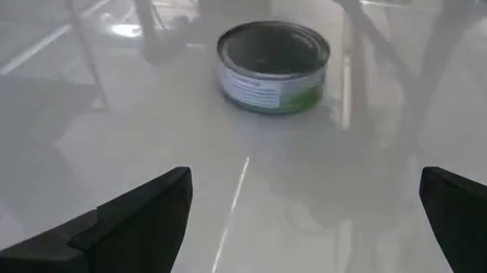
How far does the TCP still need to travel forward to reach the level of the green-labelled tuna can at x=272, y=51, in m? Leave out the unit.
Answer:
0.160
How far do you have to raise or lower the gripper, in its own frame, to point straight at the green-labelled tuna can at x=272, y=51, in m? Leave out the unit. Positive means down.
Answer:
-0.018
The green-labelled tuna can at x=272, y=51 sits on which side of the fingers, left or right?
Answer:
left
